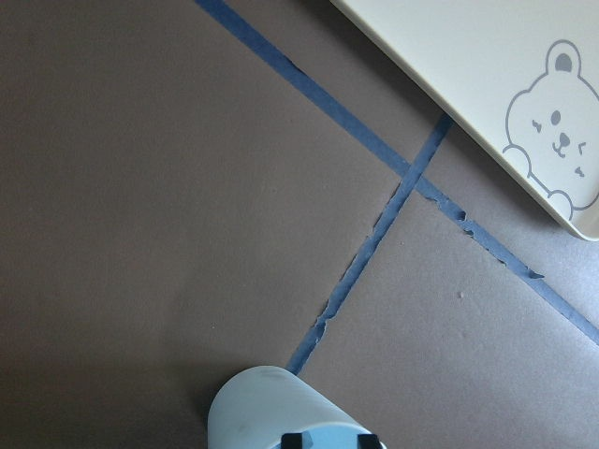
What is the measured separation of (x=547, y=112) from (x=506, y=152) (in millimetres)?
45

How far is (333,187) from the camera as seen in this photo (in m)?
0.250

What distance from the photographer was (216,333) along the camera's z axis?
0.234 m

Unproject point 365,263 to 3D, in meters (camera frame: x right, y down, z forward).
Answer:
(0.040, 0.022, 0.263)

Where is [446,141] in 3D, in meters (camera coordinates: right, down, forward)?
(0.092, -0.054, 0.274)

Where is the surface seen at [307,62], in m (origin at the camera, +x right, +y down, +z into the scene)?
(0.004, -0.089, 0.235)

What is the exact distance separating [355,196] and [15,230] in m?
0.172

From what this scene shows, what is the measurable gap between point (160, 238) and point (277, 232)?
0.062 m

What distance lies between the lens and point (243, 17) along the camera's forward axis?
0.724ft

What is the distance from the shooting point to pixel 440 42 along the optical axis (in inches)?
10.29

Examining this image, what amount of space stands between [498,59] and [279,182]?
167mm

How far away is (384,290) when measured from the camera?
27.0cm

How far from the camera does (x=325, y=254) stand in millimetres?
253

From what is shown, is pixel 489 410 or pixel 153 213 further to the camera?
pixel 489 410

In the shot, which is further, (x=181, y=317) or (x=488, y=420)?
(x=488, y=420)

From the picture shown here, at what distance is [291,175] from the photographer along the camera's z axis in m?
0.240

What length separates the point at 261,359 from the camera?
0.805 feet

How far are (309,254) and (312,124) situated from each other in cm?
7.3

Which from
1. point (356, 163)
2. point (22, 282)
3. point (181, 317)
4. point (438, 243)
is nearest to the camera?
point (22, 282)

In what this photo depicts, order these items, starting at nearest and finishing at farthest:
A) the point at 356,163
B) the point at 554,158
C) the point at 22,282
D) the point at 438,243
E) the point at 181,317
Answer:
the point at 22,282 < the point at 181,317 < the point at 356,163 < the point at 438,243 < the point at 554,158

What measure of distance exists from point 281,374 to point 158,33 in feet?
0.599

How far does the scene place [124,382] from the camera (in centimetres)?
22.0
